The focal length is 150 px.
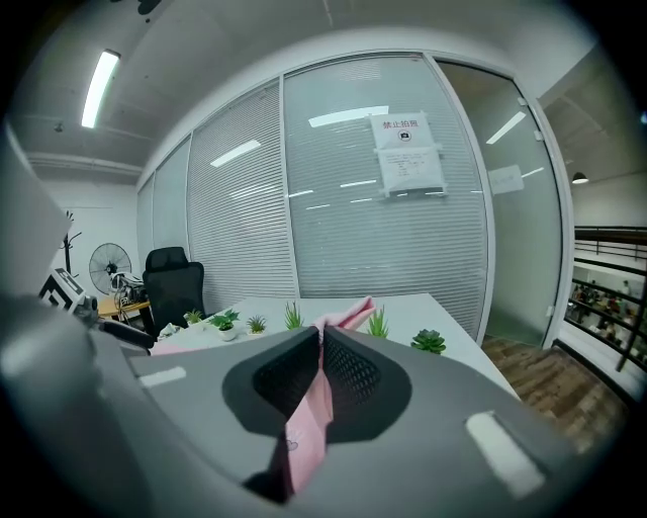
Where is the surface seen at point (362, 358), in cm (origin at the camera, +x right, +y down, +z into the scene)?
(1.8, 5.0, 6.3)

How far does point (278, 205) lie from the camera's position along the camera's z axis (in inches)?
34.07

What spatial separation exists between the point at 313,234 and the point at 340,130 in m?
0.621

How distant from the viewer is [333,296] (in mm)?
839

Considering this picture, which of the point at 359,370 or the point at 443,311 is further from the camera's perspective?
the point at 443,311

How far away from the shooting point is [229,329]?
0.433 meters

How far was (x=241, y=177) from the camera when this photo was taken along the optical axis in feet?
3.027

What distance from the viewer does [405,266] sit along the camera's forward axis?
719 millimetres

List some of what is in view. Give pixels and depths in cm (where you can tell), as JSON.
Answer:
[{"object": "sleeve", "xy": [308, 423]}, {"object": "notice", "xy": [408, 155], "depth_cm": 64.0}]

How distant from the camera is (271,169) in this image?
2.805 feet

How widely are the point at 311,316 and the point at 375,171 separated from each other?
75.4 cm

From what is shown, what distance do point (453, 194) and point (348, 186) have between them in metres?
0.553

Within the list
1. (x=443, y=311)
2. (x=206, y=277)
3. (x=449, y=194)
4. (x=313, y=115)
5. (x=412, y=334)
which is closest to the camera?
(x=412, y=334)

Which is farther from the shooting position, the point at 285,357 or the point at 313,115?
the point at 313,115

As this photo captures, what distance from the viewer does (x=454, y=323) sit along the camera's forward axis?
365 millimetres

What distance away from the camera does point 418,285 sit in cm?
70.9

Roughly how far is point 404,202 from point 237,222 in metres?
1.040

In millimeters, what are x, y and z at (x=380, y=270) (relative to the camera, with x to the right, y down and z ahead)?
(292, 88, 756)
